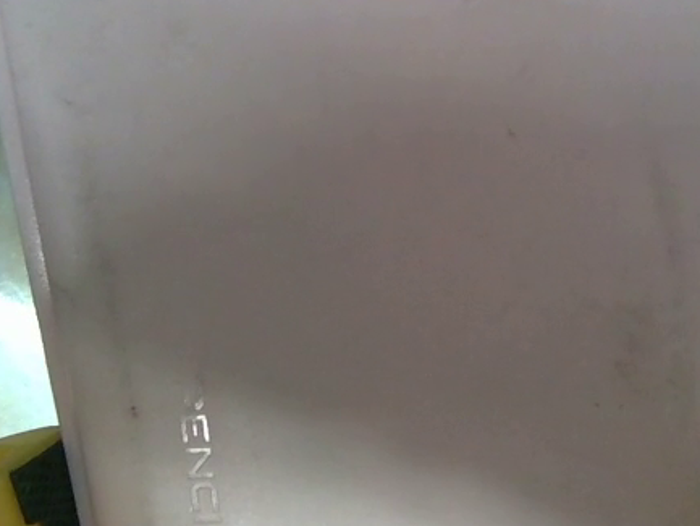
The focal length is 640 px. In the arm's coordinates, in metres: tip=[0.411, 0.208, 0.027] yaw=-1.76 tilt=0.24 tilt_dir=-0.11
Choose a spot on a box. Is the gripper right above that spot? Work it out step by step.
Box: at (390, 148)
Spot straight below the gripper: (410, 459)
Offset right in the image ~ -0.002 m
Offset up in the image ~ 0.046 m
Image right, in the arm's axes = (cos(yaw), sin(yaw)) = (cos(-1.76), sin(-1.76)) = (-0.188, -0.982)
Image up, in the arm's axes = (-sin(yaw), cos(yaw)) = (0.982, -0.188)
Move = offset right * image right + offset up * image up = -0.002 * (-0.188, -0.982) + 0.046 * (0.982, -0.188) = (0.046, -0.007) m
Target = tip + move = (0.411, 0.208) + (0.046, -0.007) = (0.457, 0.201) m
Length of the move = sqrt(0.046**2 + (-0.007)**2) = 0.047 m
Lined up (within 0.02 m)? 0.047 >= 0.02, so no
